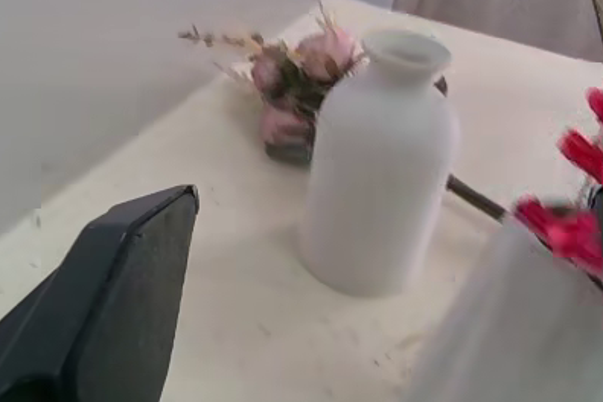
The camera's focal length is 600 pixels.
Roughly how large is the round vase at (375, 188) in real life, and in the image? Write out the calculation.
Physical span: about 14.7 cm
Edges: (354, 295), (407, 32)
Apparent span = sqrt((407 - 354)^2 + (295 - 32)^2) = 268 px
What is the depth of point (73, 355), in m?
0.060
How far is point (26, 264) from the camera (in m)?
0.320
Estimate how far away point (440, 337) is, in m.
0.202
